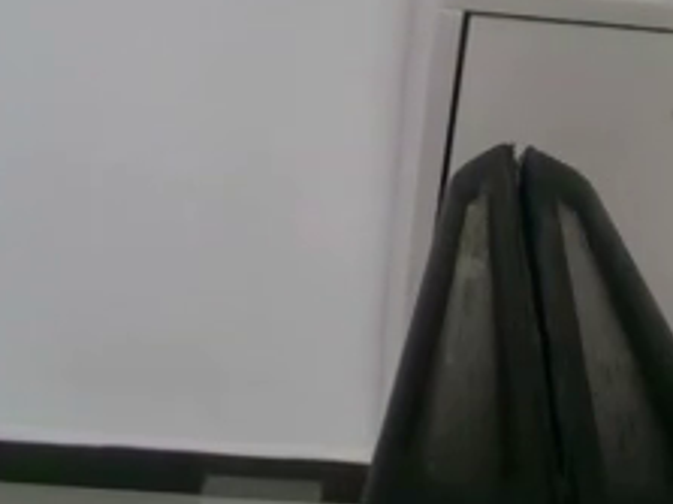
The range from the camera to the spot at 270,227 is 86.1 cm.
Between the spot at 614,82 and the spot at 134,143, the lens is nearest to the spot at 614,82.
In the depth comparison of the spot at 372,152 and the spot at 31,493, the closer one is the spot at 372,152.
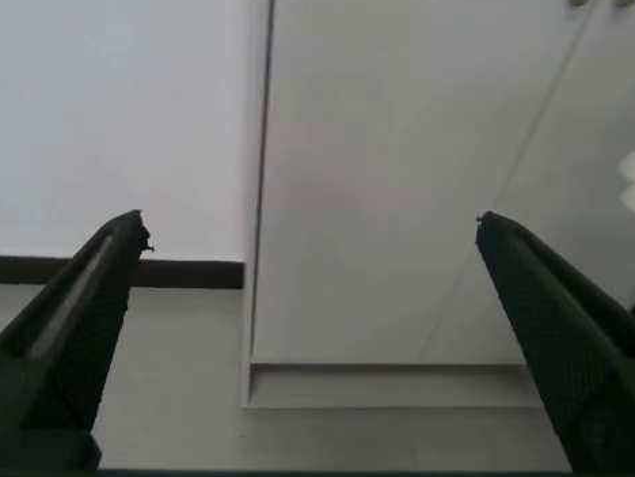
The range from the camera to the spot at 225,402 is 77.0 cm.
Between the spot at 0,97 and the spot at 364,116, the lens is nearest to the spot at 364,116.
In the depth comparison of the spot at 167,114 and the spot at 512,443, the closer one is the spot at 167,114.
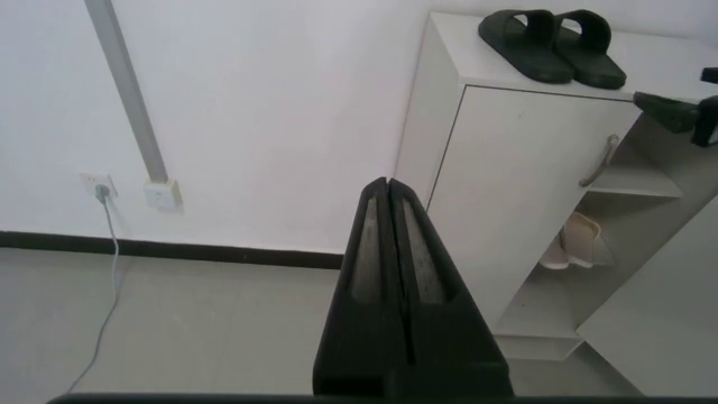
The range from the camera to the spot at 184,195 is 101.6 cm.
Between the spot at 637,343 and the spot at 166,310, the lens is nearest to the spot at 637,343.
